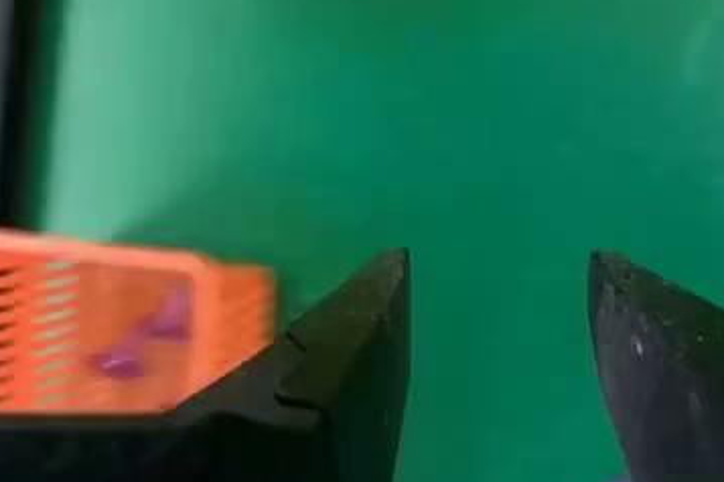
Q: Give the end-effector-frame move to the orange basket at [94, 325], all three parts. Answer in a sentence.
A: Head 15.5 cm left, 10.0 cm down and 13.5 cm forward.
